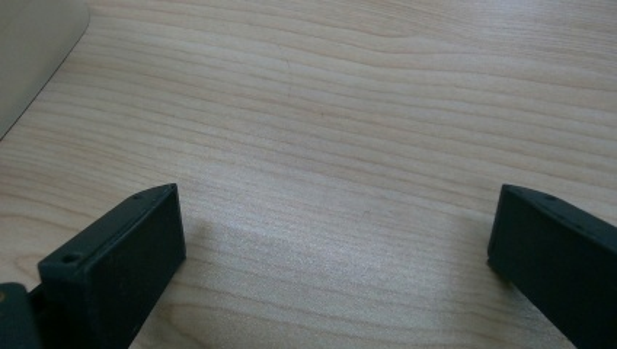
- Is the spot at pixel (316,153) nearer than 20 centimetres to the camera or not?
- Yes.
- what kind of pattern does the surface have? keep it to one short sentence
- it has a light wood grain with wavy lines running across it.
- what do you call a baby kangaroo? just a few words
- a joey
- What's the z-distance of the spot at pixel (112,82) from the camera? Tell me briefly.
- The camera is 13.9 centimetres from the spot at pixel (112,82).
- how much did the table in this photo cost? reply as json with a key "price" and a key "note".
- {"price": null, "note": "can't tell from the photo"}
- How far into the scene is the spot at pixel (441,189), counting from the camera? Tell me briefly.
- 11.6 centimetres from the camera.
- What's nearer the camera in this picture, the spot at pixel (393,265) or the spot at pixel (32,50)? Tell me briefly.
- That's the spot at pixel (393,265).
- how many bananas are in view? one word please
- zero
